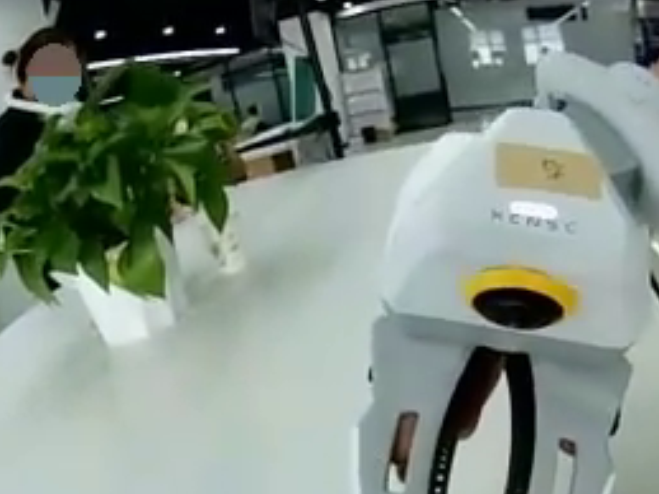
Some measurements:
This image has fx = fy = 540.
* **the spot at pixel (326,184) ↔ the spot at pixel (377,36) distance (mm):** 4959
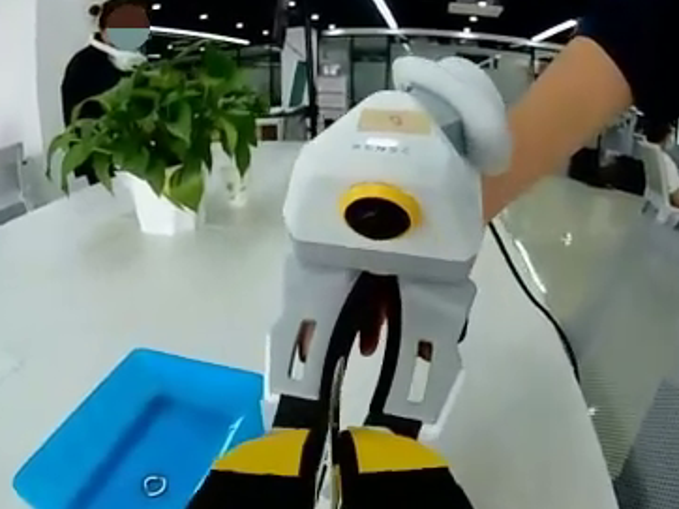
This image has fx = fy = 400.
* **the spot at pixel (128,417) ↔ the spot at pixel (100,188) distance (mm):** 1031
